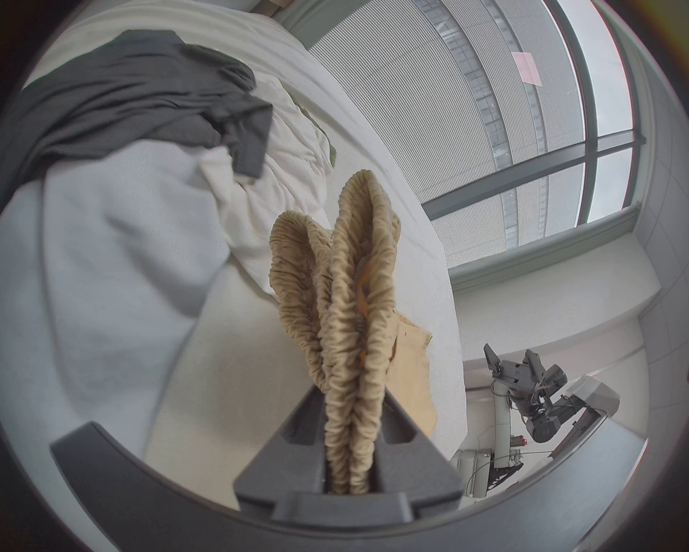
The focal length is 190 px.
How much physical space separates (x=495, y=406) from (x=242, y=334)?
2.555m

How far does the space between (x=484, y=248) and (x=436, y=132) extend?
1.150 metres

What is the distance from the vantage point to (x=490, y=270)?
1544 mm

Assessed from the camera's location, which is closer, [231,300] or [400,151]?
[231,300]

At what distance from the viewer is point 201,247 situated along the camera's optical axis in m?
0.103

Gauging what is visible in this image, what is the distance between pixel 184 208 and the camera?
9.3 centimetres

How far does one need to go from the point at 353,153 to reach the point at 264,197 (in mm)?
385

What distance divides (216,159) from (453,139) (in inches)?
54.39

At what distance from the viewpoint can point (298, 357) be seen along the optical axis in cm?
16.8

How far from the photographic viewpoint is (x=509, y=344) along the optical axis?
1384mm

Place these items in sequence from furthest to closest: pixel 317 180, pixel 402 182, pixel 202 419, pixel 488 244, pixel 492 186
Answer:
pixel 488 244, pixel 492 186, pixel 402 182, pixel 317 180, pixel 202 419

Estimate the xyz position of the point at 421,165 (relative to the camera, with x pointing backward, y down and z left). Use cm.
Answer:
(-110.3, -76.3, -53.4)

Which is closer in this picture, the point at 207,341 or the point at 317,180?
the point at 207,341

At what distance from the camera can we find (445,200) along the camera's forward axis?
4.140ft

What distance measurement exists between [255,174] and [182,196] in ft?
0.202

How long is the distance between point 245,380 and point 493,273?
2163 millimetres

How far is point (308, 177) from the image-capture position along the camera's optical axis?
18.0 cm

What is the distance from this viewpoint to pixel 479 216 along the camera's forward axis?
126.3cm

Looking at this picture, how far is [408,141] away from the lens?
97.9 centimetres

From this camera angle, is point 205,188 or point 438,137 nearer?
point 205,188

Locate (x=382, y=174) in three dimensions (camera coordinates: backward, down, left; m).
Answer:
(-0.563, -0.336, -0.127)

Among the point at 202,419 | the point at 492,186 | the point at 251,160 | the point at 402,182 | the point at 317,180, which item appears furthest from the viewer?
the point at 492,186

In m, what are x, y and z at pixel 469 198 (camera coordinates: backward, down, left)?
(-1.135, -0.567, -0.913)
